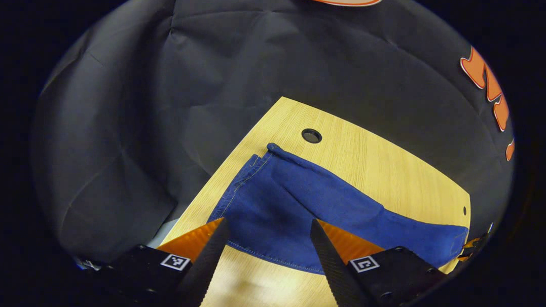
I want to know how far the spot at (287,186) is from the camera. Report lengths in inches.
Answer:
roughly 10.0 in
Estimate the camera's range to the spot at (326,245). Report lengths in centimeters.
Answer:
roughly 9.6 cm
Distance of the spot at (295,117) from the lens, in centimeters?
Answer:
roughly 39.1 cm
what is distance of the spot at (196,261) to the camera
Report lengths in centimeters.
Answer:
roughly 6.7 cm
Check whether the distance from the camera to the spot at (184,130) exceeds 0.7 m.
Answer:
no
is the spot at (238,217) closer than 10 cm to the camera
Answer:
no
